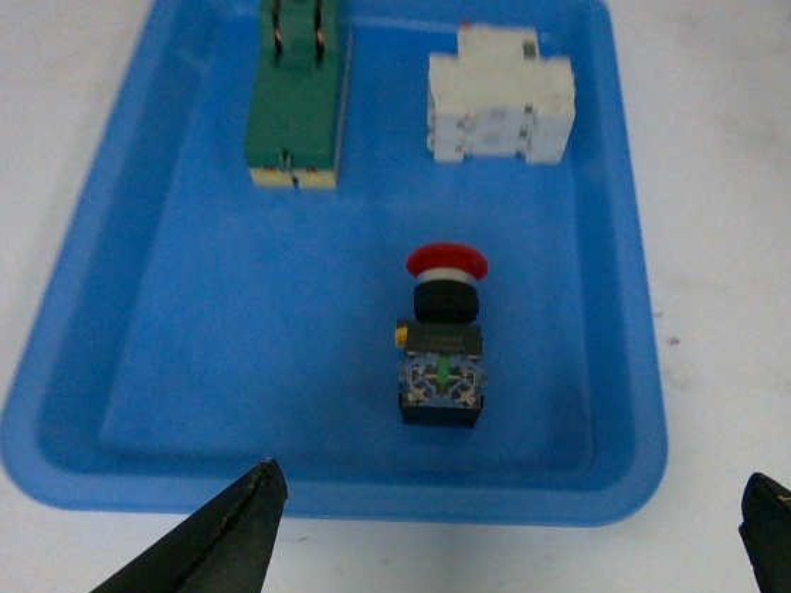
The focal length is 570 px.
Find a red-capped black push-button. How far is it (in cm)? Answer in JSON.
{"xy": [442, 356], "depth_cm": 23.4}
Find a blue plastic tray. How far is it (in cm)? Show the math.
Location: (186, 356)
Opposite edges: (58, 263), (644, 263)
Apparent size = 644 - 58 = 586 px
Actual size ~ 25.9 cm
Depth = focal length * actual size / apparent size = 570 * 25.9 / 586 = 25.2 cm
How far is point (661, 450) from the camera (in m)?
0.226
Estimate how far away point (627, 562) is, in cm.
23.9
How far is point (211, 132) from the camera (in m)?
0.315
